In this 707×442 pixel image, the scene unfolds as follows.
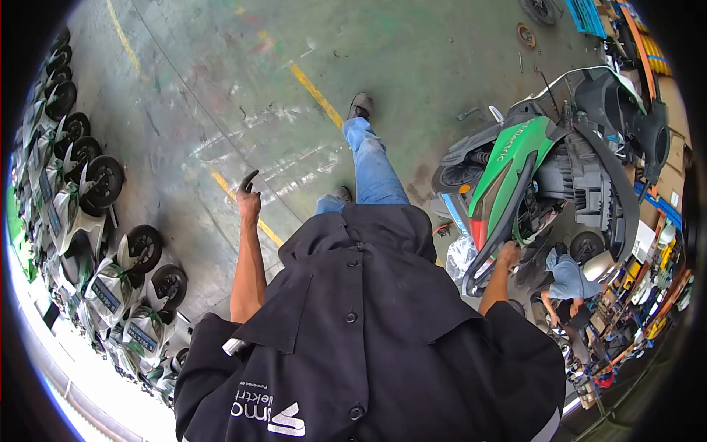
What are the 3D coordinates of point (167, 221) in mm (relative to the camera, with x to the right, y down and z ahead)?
(-1545, 16, 1404)

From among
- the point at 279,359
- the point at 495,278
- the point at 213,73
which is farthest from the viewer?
the point at 213,73

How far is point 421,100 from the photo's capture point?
1.19 m

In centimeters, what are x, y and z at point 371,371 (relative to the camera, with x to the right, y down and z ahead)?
(1.5, 13.2, 16.5)

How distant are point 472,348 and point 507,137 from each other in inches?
34.43

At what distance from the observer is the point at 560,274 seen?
1365mm

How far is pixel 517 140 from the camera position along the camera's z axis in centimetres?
66.5

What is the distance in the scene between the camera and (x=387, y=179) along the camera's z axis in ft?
2.18

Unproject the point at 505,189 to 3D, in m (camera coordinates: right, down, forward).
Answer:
(0.501, -0.099, 0.630)

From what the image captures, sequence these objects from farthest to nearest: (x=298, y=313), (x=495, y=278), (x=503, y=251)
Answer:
(x=503, y=251), (x=495, y=278), (x=298, y=313)

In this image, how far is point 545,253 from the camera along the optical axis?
1475 millimetres

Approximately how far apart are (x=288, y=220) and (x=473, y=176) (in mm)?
1143

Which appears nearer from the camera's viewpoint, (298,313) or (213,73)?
(298,313)

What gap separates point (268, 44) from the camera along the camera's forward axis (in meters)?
0.94

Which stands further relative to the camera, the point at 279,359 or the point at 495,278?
the point at 495,278

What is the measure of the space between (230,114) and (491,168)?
1403 mm

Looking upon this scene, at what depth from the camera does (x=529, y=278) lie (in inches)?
60.28

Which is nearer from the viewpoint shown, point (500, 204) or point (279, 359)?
point (279, 359)

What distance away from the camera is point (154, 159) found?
3.788 ft

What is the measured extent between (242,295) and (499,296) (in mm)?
566

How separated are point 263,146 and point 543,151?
4.628 feet

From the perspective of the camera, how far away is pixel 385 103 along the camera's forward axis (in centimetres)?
119.1

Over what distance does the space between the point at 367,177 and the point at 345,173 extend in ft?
2.16
